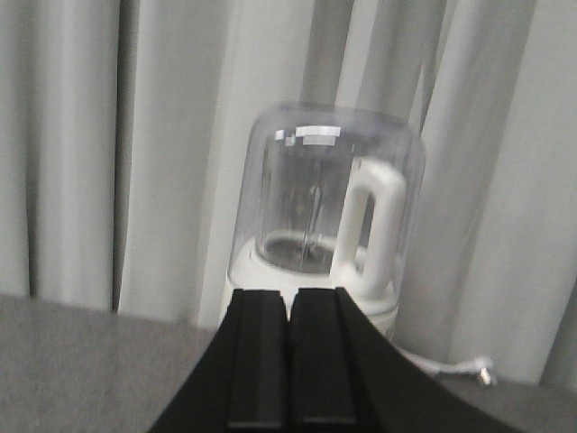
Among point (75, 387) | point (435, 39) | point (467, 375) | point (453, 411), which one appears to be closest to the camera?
point (453, 411)

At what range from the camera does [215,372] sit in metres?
0.080

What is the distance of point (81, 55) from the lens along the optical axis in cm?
57.3

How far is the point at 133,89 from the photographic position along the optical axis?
60.6cm

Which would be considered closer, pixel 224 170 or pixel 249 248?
pixel 249 248

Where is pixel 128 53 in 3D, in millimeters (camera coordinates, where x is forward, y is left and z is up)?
(598, 212, 196)

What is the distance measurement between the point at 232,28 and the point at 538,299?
546 millimetres

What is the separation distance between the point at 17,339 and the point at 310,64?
0.530m

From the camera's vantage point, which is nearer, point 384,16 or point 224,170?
point 384,16

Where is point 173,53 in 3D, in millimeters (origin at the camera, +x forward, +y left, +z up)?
(574, 147, 189)

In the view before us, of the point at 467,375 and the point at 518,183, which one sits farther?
the point at 467,375

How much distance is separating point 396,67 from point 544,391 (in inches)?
19.50

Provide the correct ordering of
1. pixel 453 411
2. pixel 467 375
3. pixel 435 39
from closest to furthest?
pixel 453 411 → pixel 435 39 → pixel 467 375

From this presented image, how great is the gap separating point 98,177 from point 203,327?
0.266m

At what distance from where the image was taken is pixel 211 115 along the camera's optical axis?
612 millimetres

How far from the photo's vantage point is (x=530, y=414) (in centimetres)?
58.7

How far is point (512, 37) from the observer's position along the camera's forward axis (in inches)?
21.72

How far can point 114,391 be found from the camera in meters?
0.539

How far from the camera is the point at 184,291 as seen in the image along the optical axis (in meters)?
0.676

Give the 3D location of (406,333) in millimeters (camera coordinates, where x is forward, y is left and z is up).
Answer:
(657, -170, -192)

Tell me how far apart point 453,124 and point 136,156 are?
415mm

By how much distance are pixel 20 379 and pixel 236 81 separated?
1.465 ft

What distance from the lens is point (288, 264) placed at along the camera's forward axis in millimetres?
508
